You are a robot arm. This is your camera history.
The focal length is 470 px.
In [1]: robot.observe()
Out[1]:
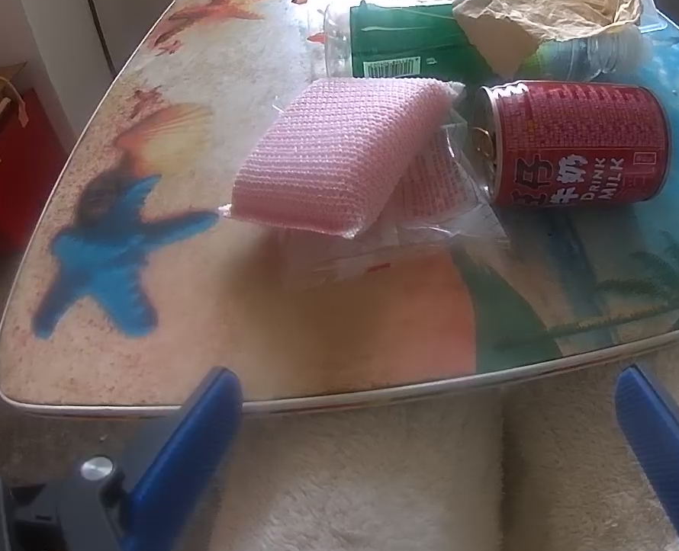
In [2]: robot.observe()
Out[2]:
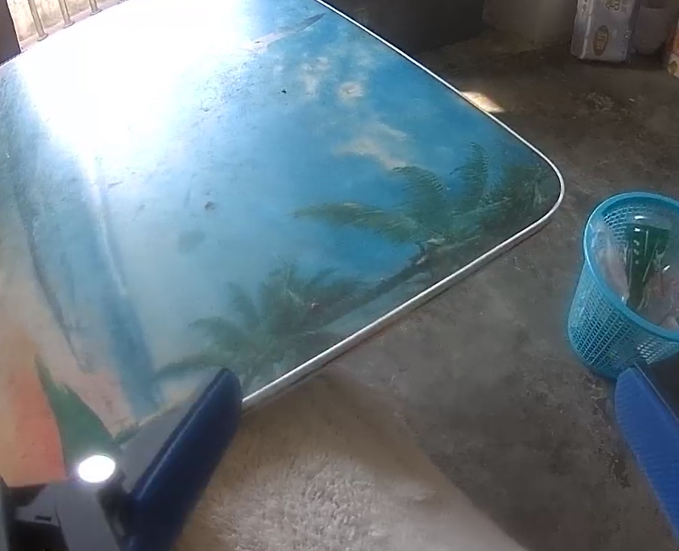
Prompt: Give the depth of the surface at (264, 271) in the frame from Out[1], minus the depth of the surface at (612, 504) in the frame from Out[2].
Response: -29.0 cm

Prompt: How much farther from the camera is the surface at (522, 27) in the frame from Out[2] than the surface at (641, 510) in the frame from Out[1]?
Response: 105.0 cm

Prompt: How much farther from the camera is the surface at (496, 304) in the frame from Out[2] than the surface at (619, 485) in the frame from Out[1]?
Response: 55.7 cm

